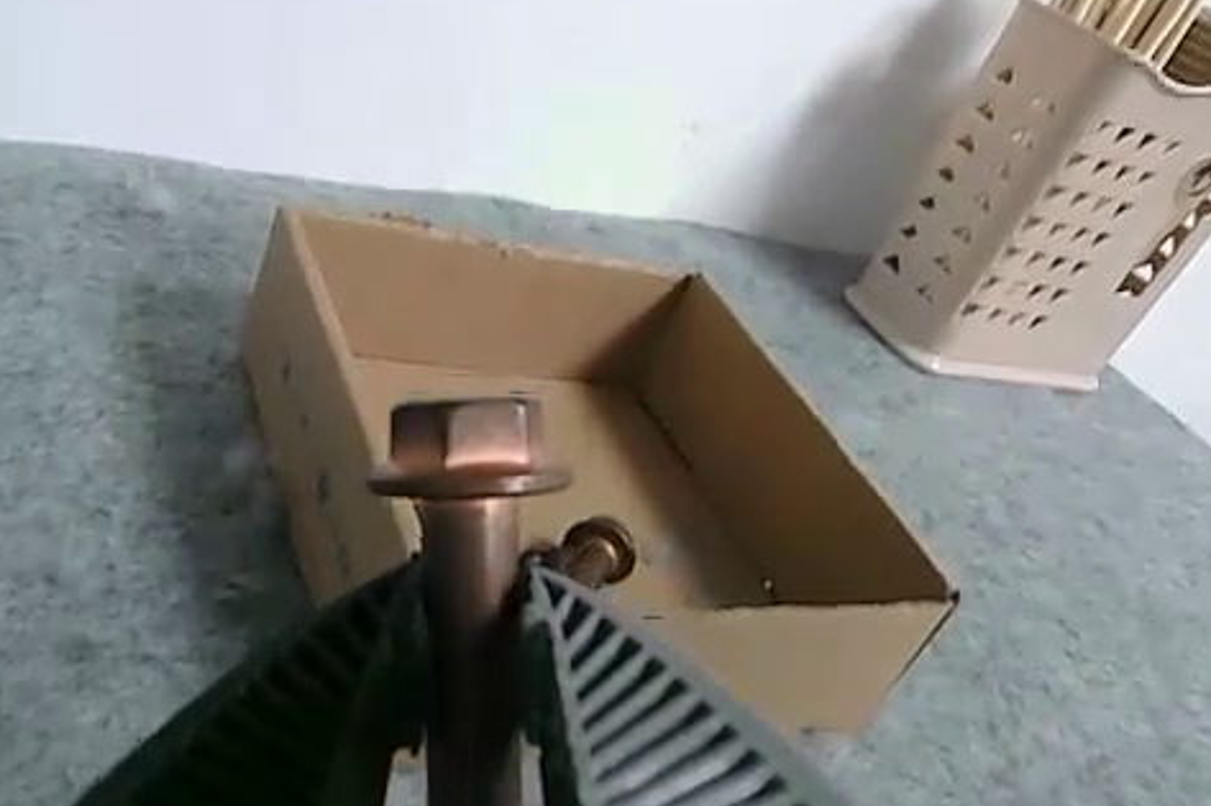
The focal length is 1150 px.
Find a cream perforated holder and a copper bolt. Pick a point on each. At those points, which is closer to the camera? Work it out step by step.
Cream perforated holder: pixel (1086, 165), depth ≈ 48.1 cm
Copper bolt: pixel (462, 454), depth ≈ 10.8 cm
Compare the depths: 10.8 < 48.1
Closer to the camera: copper bolt
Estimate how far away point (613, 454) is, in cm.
38.6
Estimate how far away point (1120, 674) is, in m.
0.391
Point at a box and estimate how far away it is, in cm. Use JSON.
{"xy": [779, 569], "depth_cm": 35.2}
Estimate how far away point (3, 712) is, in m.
0.227
